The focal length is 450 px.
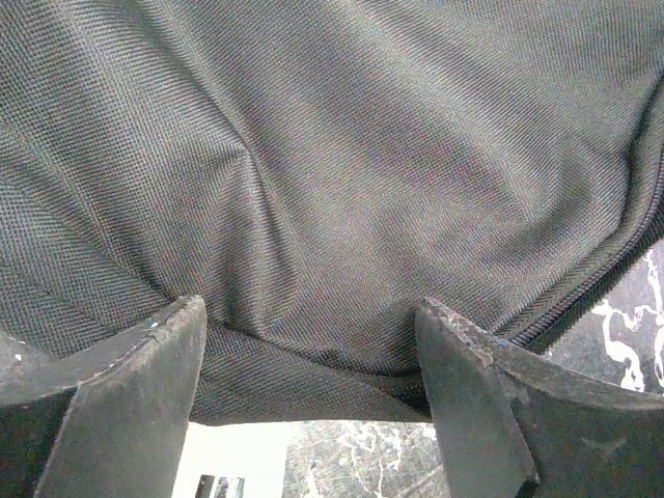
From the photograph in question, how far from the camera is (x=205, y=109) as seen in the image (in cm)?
14.9

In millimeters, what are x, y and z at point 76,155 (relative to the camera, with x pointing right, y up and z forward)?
(-80, 29, 136)

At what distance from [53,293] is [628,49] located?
24.3cm

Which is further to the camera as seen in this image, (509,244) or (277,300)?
(509,244)

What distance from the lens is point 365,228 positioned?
0.173 m

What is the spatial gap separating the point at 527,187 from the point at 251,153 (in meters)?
0.114

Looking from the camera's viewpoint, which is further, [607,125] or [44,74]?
[607,125]

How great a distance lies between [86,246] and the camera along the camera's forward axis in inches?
5.57

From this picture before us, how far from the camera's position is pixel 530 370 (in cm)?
8.5

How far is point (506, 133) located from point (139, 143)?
0.140 metres

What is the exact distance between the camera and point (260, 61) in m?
0.156

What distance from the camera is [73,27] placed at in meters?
0.128

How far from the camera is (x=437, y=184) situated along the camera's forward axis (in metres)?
0.178

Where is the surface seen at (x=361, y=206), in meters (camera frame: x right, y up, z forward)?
(0.011, 0.016, 0.172)

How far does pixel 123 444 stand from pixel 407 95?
5.65 inches

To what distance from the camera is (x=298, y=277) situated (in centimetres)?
16.4

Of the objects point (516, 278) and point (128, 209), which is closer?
point (128, 209)
